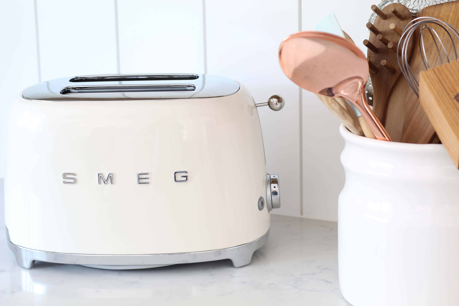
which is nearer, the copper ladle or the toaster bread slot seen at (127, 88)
The copper ladle
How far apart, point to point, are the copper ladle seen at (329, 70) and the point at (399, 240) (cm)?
18.5 cm
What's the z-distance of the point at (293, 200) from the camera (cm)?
101.0 cm
